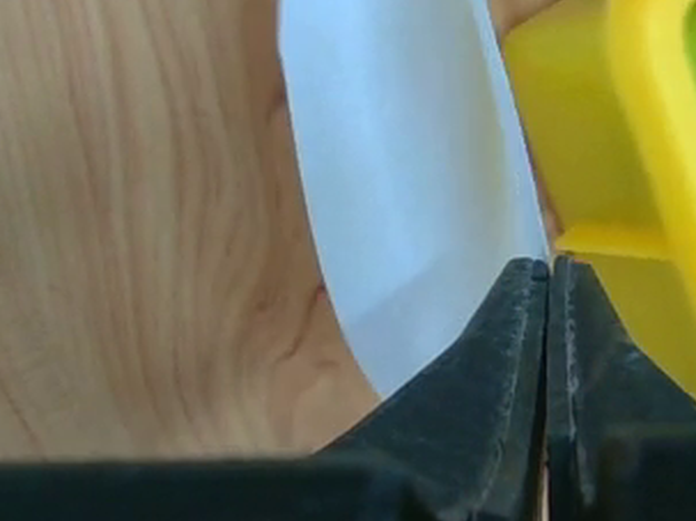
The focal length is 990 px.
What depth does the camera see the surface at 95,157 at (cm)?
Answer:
19 cm
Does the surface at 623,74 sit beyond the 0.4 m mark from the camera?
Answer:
nope
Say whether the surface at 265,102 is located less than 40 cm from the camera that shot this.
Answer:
yep
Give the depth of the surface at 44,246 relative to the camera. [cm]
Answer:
18 cm
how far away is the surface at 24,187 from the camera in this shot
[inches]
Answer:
7 in
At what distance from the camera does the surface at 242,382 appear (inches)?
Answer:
8 in
